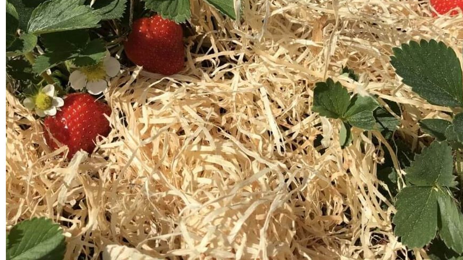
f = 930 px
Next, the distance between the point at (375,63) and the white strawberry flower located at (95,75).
I'd say 155 millimetres.
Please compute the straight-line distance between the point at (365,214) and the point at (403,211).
That's roughly 29 millimetres.
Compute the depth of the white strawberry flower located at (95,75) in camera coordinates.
Looks like 507 millimetres.
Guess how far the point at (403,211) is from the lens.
Estimated at 455 millimetres.
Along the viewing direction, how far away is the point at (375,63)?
Somewhere near 519 millimetres.
